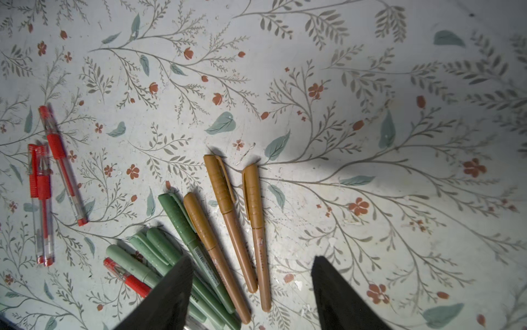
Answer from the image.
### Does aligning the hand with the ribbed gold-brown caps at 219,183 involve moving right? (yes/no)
no

